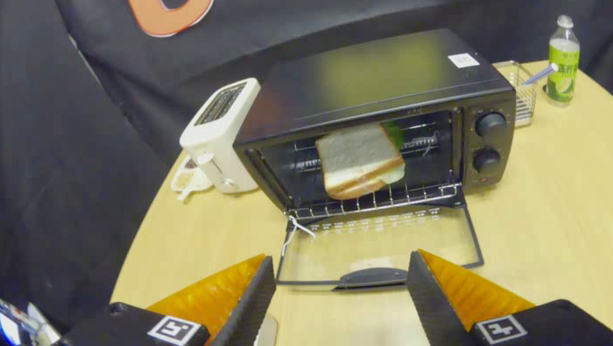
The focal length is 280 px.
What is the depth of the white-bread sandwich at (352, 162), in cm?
36.9
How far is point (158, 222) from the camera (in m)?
0.50
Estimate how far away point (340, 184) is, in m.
0.35
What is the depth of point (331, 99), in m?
0.33
